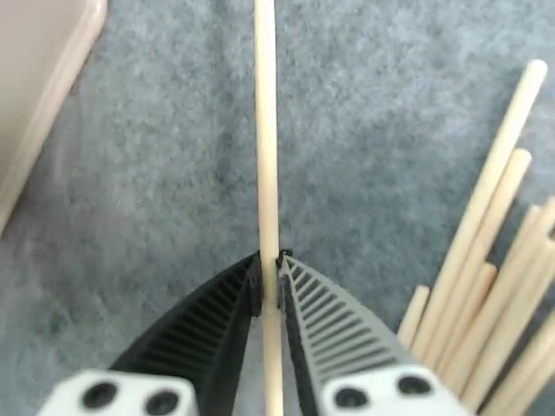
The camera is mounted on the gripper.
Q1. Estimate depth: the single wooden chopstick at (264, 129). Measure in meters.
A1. 0.118 m

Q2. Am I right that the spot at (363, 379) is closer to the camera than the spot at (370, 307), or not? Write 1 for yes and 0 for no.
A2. 1

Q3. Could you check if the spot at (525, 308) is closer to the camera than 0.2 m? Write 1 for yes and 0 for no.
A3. 1

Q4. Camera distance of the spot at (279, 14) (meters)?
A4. 0.127 m

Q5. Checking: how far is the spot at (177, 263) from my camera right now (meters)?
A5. 0.145 m

